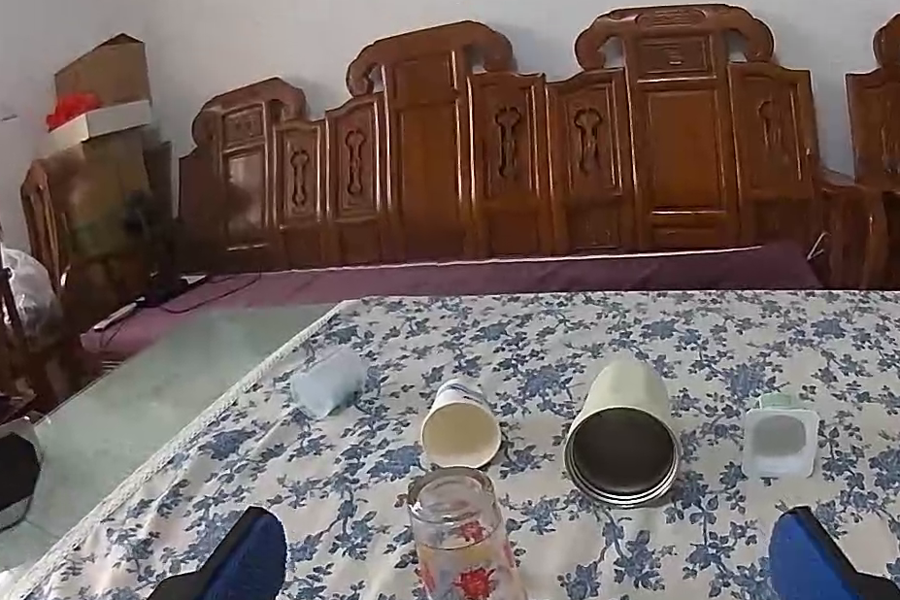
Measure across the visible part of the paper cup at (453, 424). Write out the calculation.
True size ≈ 7.2 cm
Edges: (428, 412), (498, 447)
Apparent size = √((498 - 428)² + (447 - 412)²) = 78 px
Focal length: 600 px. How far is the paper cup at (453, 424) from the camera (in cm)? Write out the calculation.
Depth = focal length · true size / apparent size = 600 · 7.2 / 78 = 55.4 cm
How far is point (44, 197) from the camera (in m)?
1.527
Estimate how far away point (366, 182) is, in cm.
171.3
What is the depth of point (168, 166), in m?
1.969
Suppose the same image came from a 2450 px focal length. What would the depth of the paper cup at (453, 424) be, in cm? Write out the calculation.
Depth = focal length · true size / apparent size = 2450 · 7.2 / 78 = 226.2 cm
